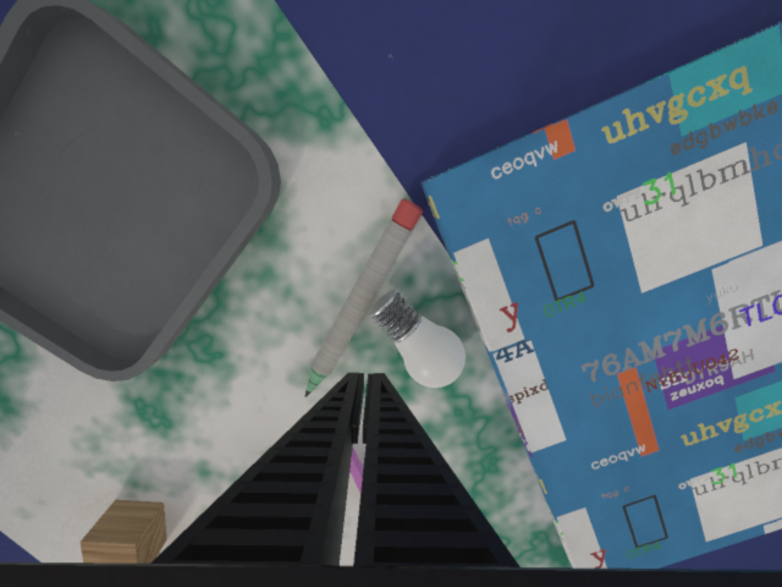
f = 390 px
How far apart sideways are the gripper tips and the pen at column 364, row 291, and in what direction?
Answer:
Left: 0.003 m
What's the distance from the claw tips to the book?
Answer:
0.129 m
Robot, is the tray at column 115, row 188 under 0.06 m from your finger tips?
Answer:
No
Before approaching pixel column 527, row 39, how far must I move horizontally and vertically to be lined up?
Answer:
Right: 0.062 m, then up: 0.113 m
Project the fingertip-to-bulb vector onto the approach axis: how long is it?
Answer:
0.044 m
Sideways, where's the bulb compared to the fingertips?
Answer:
Right: 0.021 m
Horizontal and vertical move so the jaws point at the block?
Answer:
Left: 0.123 m, then down: 0.109 m
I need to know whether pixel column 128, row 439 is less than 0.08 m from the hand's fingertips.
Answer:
No
